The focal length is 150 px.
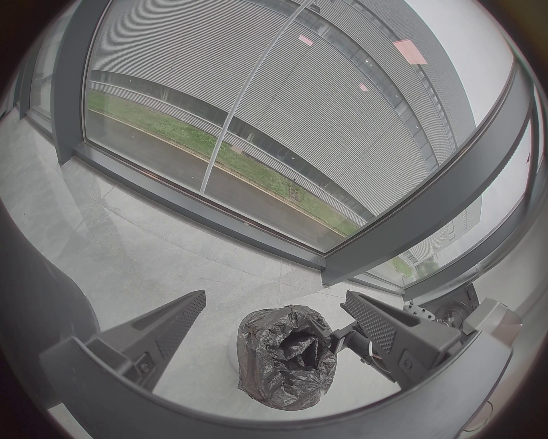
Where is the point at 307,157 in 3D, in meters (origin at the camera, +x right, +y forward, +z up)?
(0.100, 0.433, 0.194)

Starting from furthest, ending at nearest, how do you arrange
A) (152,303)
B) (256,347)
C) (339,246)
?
1. (339,246)
2. (152,303)
3. (256,347)

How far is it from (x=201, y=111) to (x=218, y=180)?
0.24 m

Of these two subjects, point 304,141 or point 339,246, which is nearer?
point 304,141

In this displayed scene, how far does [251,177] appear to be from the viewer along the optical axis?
49.2 centimetres

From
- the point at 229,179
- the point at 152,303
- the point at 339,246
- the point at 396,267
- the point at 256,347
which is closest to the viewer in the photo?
the point at 256,347

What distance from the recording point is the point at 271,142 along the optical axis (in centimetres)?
40.6

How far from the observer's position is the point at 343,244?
0.70m

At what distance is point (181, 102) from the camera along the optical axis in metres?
0.31

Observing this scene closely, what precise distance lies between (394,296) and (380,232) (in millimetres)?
1196

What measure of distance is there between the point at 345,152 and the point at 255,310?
23.72 inches

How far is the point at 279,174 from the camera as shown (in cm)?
48.1

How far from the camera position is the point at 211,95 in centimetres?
30.7

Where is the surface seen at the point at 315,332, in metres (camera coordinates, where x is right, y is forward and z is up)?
(0.091, 0.279, -0.253)

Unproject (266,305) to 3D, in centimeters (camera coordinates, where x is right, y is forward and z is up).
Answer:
(-3.1, 50.7, -31.9)

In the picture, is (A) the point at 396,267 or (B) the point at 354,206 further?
(A) the point at 396,267

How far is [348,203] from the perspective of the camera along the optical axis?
0.55m

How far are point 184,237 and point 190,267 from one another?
0.377ft

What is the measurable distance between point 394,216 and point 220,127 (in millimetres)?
718

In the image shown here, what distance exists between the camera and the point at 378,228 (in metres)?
0.57

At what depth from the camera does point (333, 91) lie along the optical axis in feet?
0.95

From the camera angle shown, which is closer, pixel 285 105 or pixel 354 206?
pixel 285 105

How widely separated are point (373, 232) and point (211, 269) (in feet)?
2.21
